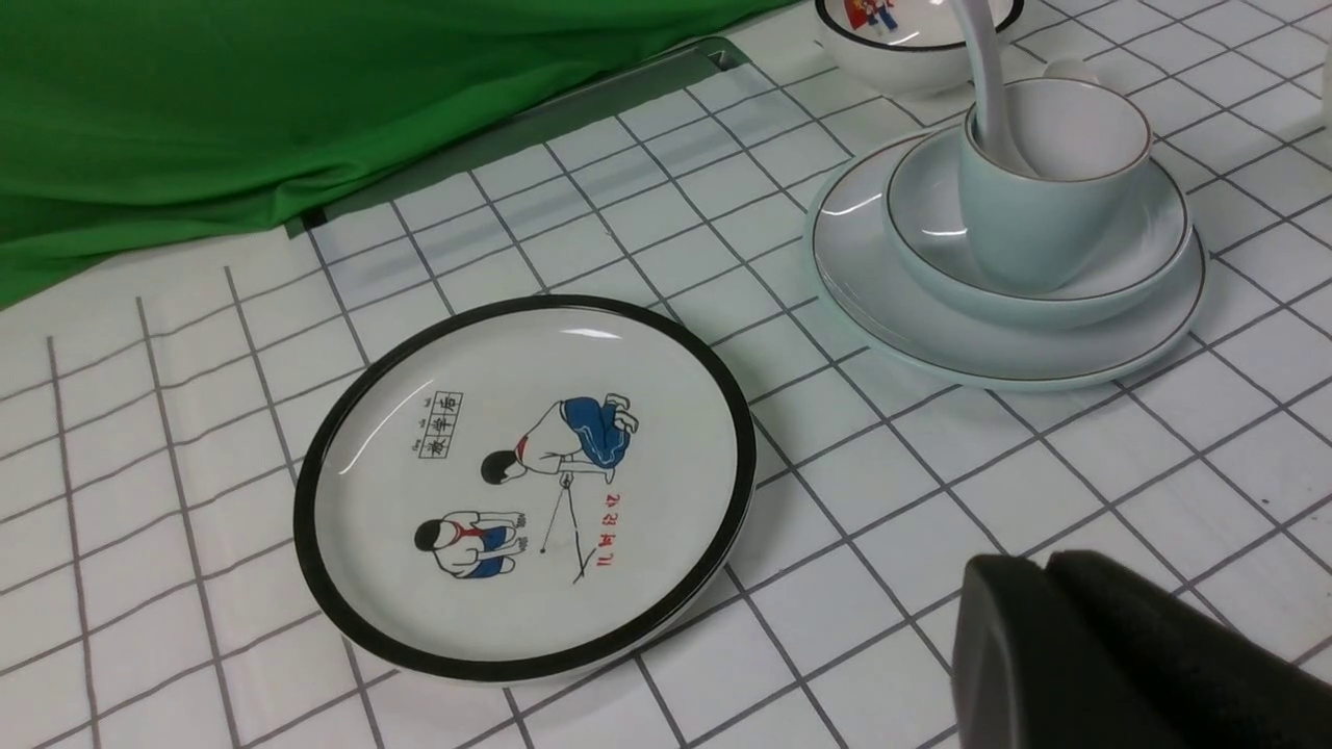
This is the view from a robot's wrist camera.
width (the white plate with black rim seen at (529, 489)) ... 7.2 inches
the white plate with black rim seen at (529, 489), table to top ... 0.9 inches
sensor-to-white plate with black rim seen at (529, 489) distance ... 15.5 inches
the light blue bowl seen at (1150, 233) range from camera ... 16.1 inches
